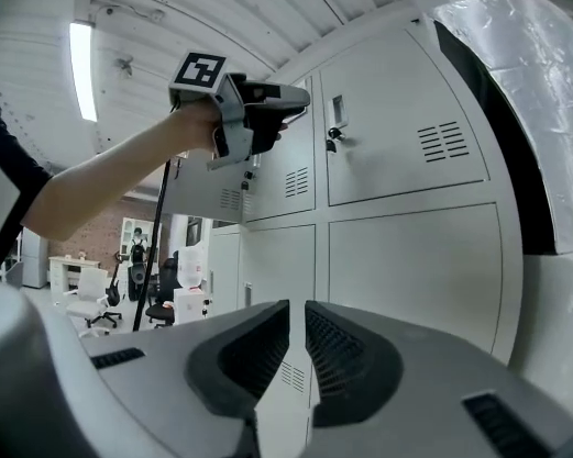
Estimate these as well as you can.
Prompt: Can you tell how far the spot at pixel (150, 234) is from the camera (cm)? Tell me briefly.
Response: Relative to the camera, the spot at pixel (150, 234) sits at a depth of 384.3 cm.

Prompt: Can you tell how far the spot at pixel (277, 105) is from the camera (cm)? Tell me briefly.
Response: Relative to the camera, the spot at pixel (277, 105) sits at a depth of 19.7 cm.

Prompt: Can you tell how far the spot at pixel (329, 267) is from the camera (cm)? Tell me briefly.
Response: Relative to the camera, the spot at pixel (329, 267) sits at a depth of 29.3 cm.

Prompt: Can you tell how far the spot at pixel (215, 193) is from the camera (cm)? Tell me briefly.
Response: Relative to the camera, the spot at pixel (215, 193) sits at a depth of 49.1 cm.

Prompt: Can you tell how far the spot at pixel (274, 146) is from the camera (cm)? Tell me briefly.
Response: Relative to the camera, the spot at pixel (274, 146) sits at a depth of 45.8 cm.

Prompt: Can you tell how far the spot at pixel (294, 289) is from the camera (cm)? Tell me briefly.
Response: Relative to the camera, the spot at pixel (294, 289) sits at a depth of 34.5 cm.

